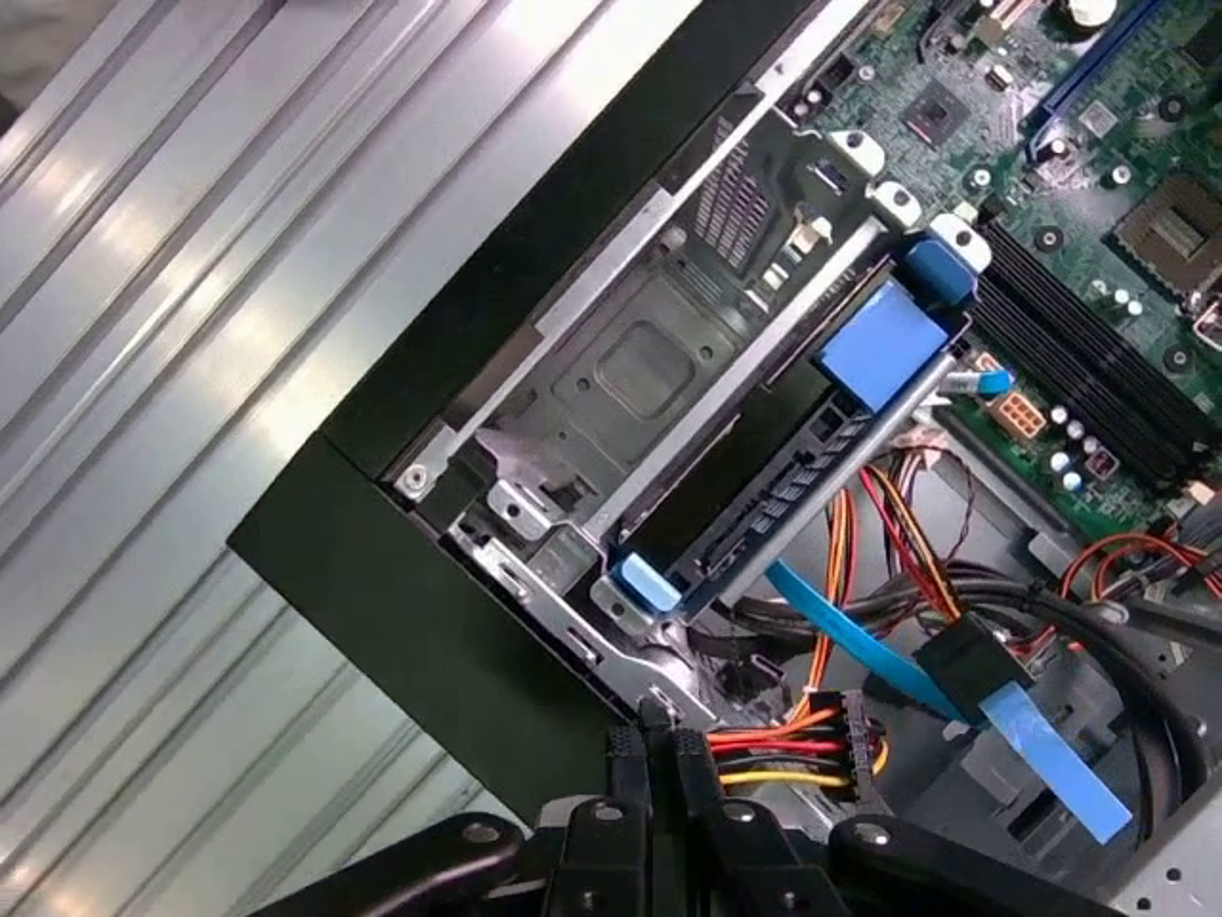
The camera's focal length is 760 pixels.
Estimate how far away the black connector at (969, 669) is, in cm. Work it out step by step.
True size ≈ 1.3 cm
Edge pixels: (944, 691), (1001, 643)
Apparent size = √((1001 − 944)² + (691 − 643)²) = 75 px
Distance from the camera = focal length × true size ÷ apparent size = 760 × 1.3 ÷ 75 = 13.2 cm
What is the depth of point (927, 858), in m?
0.096
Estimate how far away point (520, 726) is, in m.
0.178
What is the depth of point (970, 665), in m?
0.137
